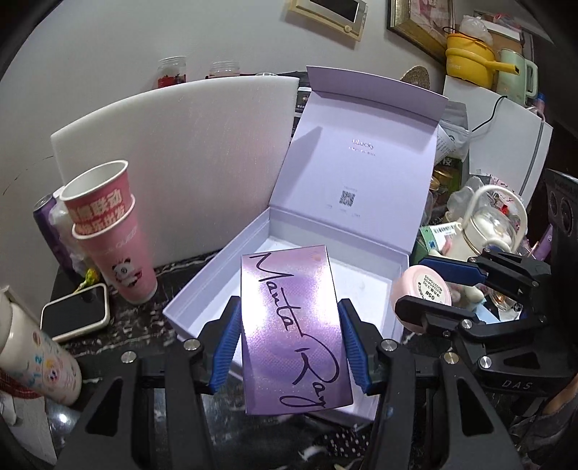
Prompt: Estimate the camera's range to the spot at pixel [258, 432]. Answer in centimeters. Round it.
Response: 16 cm

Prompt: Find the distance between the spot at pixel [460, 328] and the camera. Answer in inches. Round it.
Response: 3 in

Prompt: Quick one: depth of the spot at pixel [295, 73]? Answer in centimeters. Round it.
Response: 33 cm

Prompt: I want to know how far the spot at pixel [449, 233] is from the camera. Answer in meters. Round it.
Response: 0.29 m

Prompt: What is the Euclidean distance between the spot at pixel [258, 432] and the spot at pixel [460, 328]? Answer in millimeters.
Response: 196 mm

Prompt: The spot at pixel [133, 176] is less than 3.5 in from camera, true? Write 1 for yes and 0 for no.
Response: 0

